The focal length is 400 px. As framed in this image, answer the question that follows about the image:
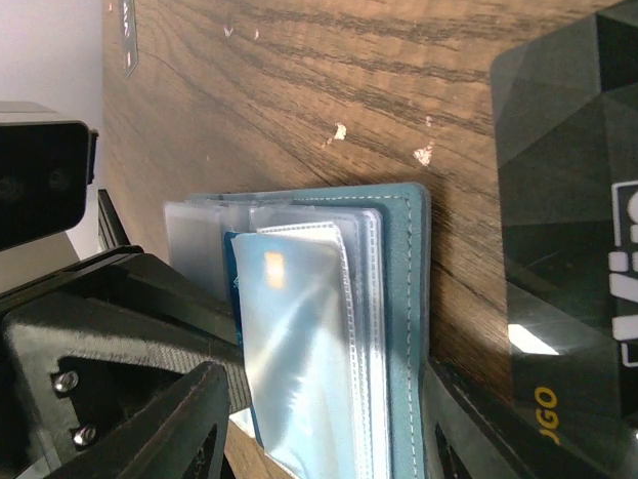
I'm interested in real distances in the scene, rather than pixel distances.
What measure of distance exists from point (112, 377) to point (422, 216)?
0.126 meters

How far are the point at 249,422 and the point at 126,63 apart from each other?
332 mm

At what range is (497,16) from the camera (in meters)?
0.078

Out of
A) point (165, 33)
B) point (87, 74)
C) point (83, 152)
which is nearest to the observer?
point (83, 152)

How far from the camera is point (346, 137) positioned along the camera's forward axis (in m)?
0.119

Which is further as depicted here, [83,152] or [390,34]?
[83,152]

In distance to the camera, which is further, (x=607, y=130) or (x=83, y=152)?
(x=83, y=152)

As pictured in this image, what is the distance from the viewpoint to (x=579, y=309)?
0.070m

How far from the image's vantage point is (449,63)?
3.47 inches

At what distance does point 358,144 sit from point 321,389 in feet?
0.235

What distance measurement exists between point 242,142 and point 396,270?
108mm

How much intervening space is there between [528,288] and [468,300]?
0.58 inches

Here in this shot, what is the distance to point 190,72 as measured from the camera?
22.1cm

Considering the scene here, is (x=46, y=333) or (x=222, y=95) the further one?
(x=222, y=95)

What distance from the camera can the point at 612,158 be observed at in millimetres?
64

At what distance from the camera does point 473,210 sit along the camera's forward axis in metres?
0.086

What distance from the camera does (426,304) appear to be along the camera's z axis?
94mm

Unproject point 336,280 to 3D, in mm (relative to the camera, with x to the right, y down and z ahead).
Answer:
(5, 11, 105)

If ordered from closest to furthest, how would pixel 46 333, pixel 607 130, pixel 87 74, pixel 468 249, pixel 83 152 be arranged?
pixel 607 130 < pixel 468 249 < pixel 46 333 < pixel 83 152 < pixel 87 74

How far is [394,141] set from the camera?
0.103 metres

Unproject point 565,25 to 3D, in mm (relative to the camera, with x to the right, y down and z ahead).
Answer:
(43, -37, 69)

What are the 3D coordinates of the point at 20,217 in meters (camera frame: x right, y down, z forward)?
(-0.102, -0.007, 0.136)

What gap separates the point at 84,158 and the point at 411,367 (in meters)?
0.140
